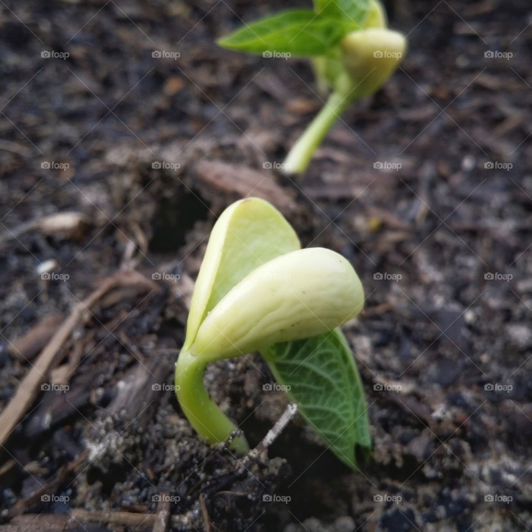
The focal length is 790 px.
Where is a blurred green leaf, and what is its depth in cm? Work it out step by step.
Position in the image: (288, 34)
Opposite edges: (218, 41), (349, 27)
Apparent span = sqrt((349 - 218)^2 + (41 - 27)^2) = 132 px
Physical span: about 1.9 cm
Distance = focal length * physical span / apparent span = 790 * 1.9 / 132 = 11.4 cm
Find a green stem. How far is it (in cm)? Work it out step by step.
Position in the image: (203, 404)
Opposite edges: (177, 358), (238, 451)
Apparent span = sqrt((238 - 177)^2 + (451 - 358)^2) = 111 px
Physical span: about 1.2 cm
Distance = focal length * physical span / apparent span = 790 * 1.2 / 111 = 8.5 cm
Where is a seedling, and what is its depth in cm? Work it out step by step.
Position in the image: (275, 327)
Opposite edges: (228, 207), (352, 466)
Apparent span = sqrt((352 - 228)^2 + (466 - 207)^2) = 287 px
Physical span: about 3.0 cm
Distance = focal length * physical span / apparent span = 790 * 3.0 / 287 = 8.3 cm
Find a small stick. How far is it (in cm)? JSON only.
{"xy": [274, 431], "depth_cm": 8.3}
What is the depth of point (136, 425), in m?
0.093
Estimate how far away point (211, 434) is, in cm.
8.7
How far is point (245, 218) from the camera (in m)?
0.084
